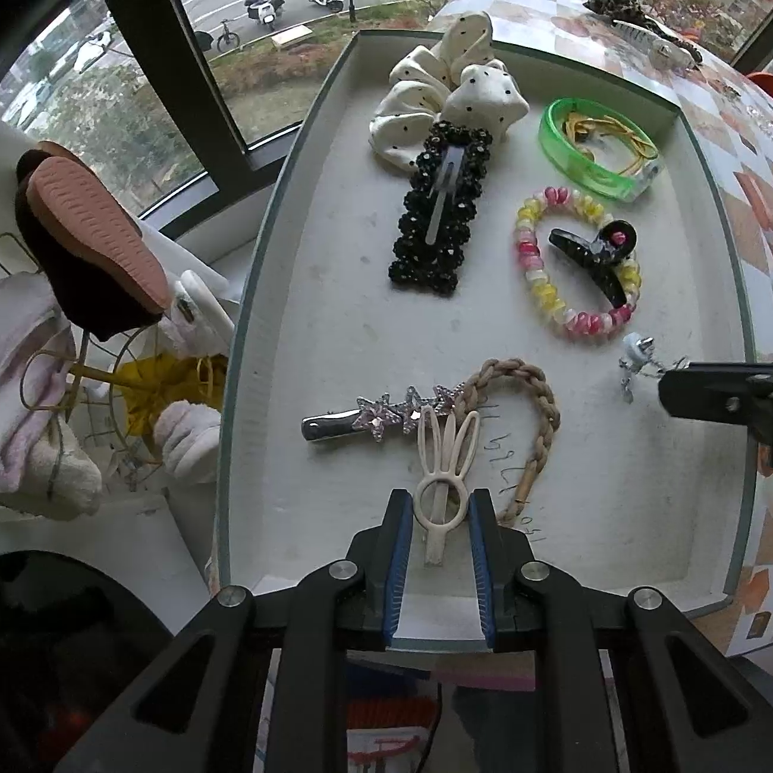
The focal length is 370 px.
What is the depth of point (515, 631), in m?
0.066
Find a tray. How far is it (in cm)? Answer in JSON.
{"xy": [640, 495], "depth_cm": 14.5}
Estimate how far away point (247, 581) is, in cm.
11.3
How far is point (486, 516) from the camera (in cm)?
10.4
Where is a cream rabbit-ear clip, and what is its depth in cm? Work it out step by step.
Position in the image: (449, 468)
Edges: (432, 565), (450, 413)
Span in pixels = sqrt((450 - 432)^2 + (565 - 413)^2) = 153 px
Physical span ≈ 5.6 cm
Depth = focal length * physical span / span in pixels = 370 * 5.6 / 153 = 13.5 cm
